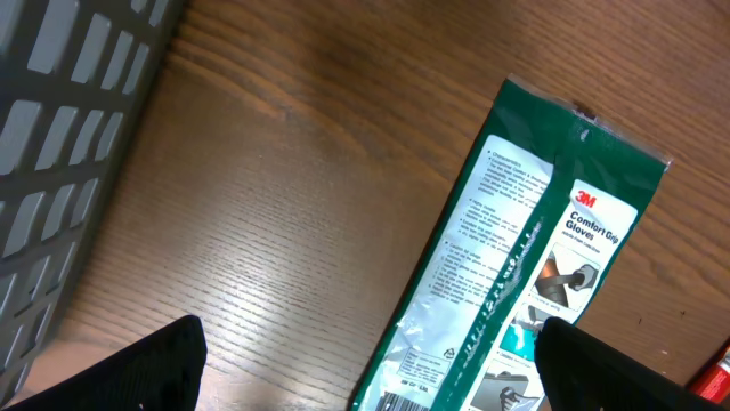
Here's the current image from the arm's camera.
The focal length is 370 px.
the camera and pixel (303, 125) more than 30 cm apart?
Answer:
no
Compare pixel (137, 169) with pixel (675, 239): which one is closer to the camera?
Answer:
Pixel (137, 169), it seems.
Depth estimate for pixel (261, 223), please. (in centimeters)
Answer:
It's 25.0 cm away.
